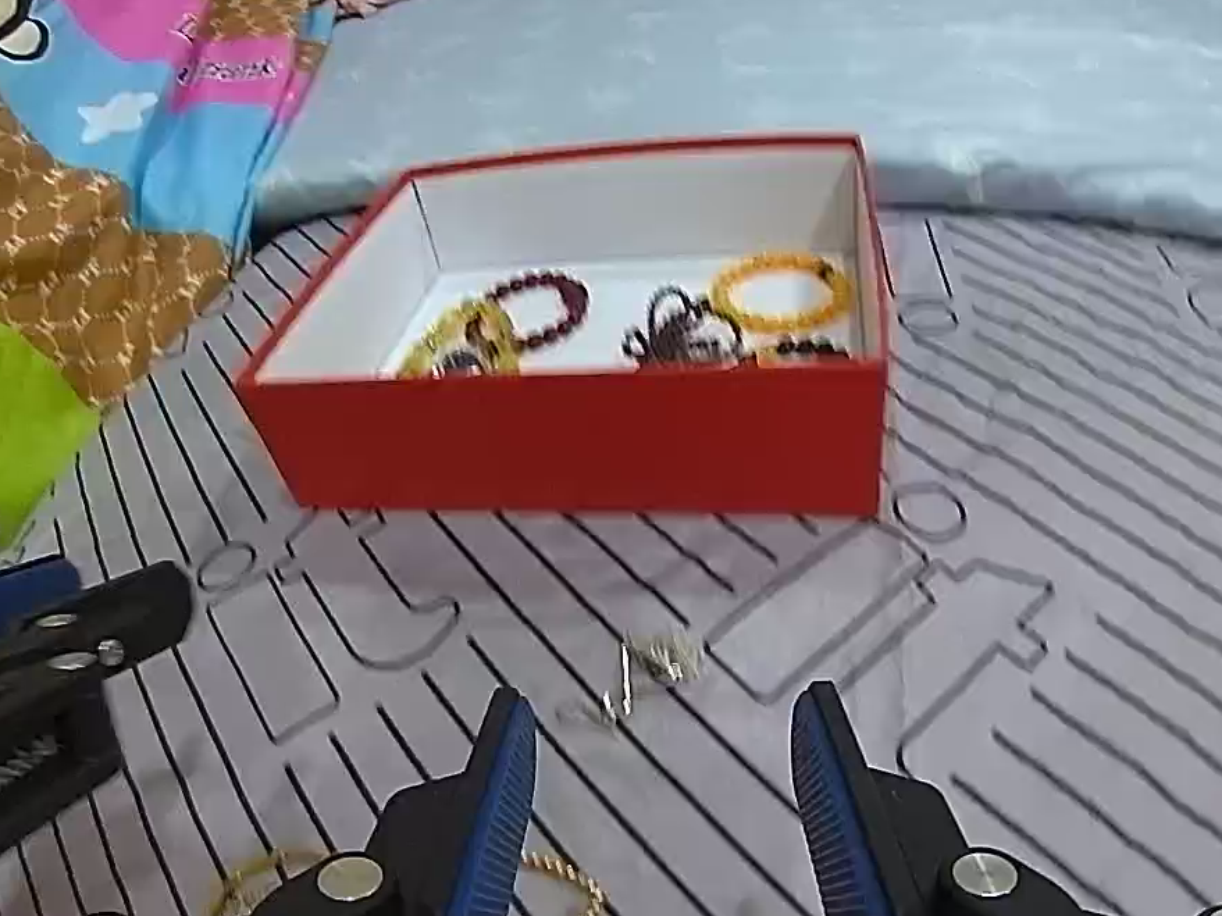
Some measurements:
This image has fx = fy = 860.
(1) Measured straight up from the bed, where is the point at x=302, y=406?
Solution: Its height is 5.5cm.
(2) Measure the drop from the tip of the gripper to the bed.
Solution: The tips are 10.4cm up.
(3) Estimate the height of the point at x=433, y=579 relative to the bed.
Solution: It's 0.0cm up.
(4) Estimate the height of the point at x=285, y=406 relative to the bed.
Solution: Its height is 5.5cm.
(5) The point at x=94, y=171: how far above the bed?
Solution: Its height is 9.2cm.
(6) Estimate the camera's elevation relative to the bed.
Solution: The camera is at 22.2cm.
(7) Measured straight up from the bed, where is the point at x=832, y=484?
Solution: Its height is 1.7cm.
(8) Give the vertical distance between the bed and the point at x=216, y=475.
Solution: It's 0.0cm up.
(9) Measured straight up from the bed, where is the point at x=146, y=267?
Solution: It's 1.6cm up.
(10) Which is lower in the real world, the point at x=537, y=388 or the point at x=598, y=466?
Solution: The point at x=598, y=466 is lower.
